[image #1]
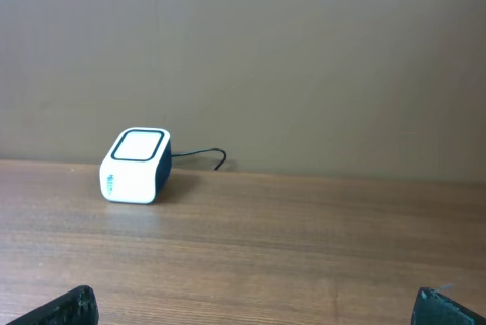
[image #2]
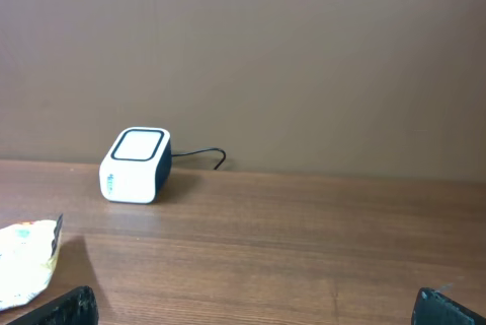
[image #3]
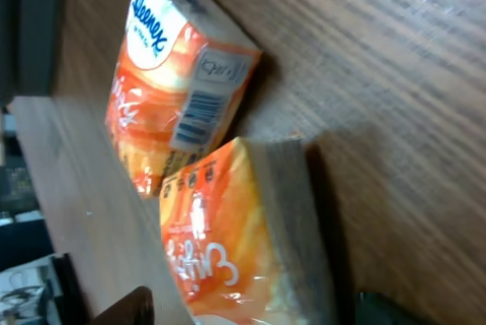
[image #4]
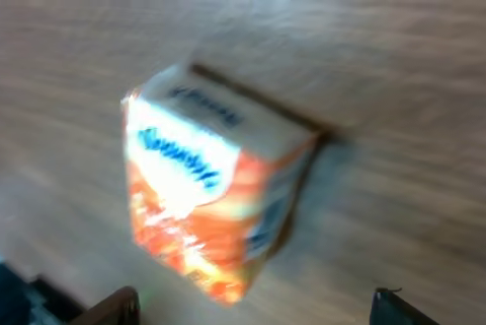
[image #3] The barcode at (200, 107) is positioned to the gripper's left.
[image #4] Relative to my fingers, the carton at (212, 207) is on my left.
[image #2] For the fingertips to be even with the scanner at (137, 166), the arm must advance 39.3 centimeters.
